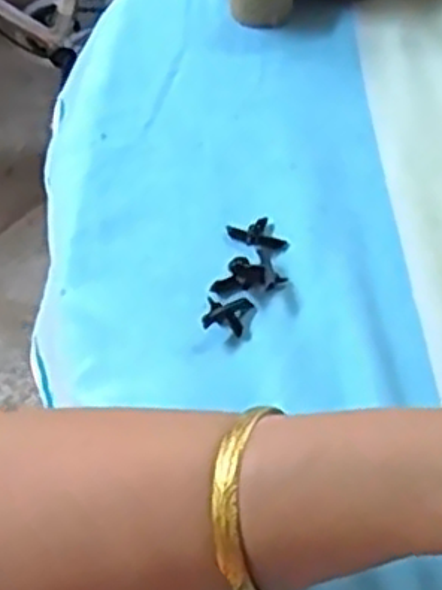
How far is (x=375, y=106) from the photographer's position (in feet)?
1.545

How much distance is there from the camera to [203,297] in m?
0.384

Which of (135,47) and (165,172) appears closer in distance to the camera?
(165,172)

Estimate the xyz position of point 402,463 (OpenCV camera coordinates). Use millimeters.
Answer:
(48, 45, 244)

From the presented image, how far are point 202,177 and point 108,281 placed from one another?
0.076 m

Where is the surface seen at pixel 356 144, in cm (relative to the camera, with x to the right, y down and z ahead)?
(6.8, -7.6, 44.9)

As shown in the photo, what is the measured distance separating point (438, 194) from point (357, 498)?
0.214m

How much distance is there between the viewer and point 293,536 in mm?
256

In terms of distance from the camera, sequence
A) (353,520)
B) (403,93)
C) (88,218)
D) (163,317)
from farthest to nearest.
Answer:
1. (403,93)
2. (88,218)
3. (163,317)
4. (353,520)

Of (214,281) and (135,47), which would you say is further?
(135,47)

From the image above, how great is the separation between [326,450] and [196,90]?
0.282 m

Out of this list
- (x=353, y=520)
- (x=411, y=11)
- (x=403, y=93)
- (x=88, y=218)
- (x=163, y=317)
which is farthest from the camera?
(x=411, y=11)

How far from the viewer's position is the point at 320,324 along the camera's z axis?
14.89 inches

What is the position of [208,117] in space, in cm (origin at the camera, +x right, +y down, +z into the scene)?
(-0.7, -9.4, 47.2)

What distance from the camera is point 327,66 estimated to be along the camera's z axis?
500 mm

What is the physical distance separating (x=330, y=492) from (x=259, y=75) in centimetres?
30.4

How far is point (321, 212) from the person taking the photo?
418mm

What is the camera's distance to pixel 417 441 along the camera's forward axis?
24.5 centimetres

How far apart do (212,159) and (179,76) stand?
77mm

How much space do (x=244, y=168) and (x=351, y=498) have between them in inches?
8.94

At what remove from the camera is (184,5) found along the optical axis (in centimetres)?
54.7

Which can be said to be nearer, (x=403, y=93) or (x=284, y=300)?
(x=284, y=300)

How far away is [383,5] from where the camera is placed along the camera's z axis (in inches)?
21.16
